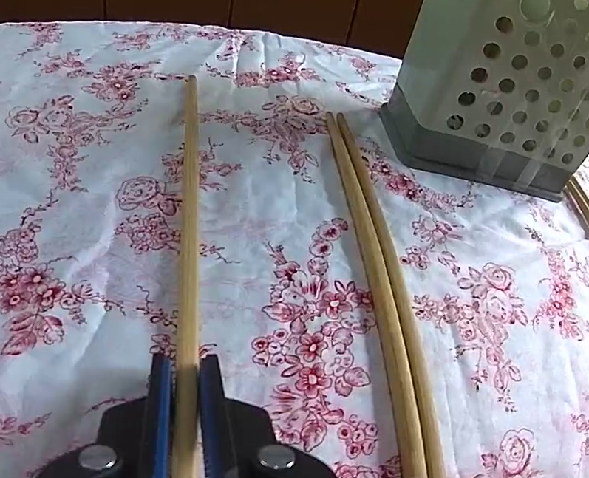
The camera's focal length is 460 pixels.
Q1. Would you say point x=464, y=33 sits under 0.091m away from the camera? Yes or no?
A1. No.

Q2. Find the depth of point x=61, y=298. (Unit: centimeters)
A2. 13.1cm or so.

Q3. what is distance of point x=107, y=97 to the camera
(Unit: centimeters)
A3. It's about 21.1cm away.

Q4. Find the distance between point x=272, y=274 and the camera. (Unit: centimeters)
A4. It's 16.1cm away.

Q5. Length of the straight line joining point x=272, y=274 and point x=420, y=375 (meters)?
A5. About 0.063m, straight-line.

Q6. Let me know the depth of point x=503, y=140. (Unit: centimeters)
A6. 22.7cm, roughly.

